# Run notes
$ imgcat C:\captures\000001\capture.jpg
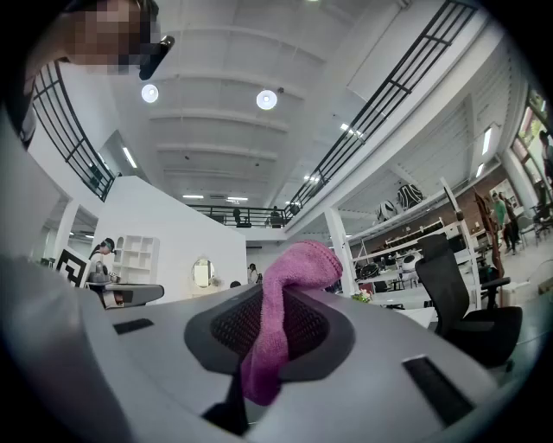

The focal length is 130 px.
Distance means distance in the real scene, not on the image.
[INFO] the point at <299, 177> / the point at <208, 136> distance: 499 centimeters
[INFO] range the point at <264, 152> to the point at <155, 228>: 524 centimeters
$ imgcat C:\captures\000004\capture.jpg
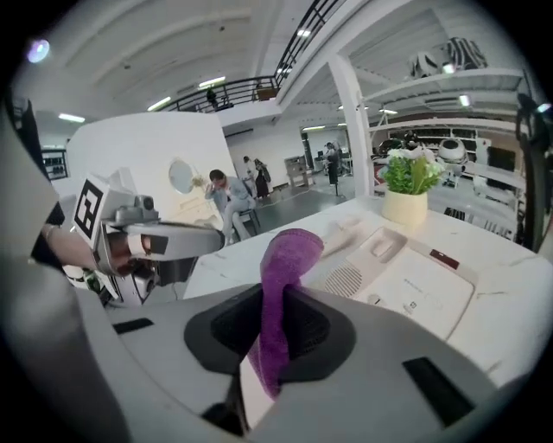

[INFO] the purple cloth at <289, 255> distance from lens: 10 centimeters
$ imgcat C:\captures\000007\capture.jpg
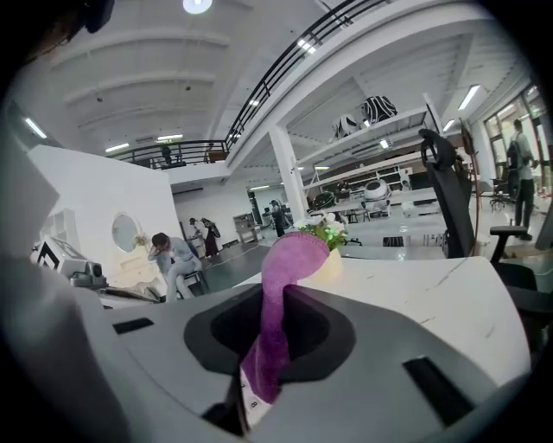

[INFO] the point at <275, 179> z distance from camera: 548 centimeters
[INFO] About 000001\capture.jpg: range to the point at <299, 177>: 711 centimeters
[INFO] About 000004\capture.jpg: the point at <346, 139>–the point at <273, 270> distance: 709 centimeters
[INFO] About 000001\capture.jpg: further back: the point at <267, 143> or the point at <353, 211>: the point at <267, 143>
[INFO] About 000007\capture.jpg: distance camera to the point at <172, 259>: 148 centimeters
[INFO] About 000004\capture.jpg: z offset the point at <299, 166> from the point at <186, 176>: 316 centimeters
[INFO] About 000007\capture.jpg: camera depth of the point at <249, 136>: 260 centimeters
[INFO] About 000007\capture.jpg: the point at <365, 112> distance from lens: 105 centimeters
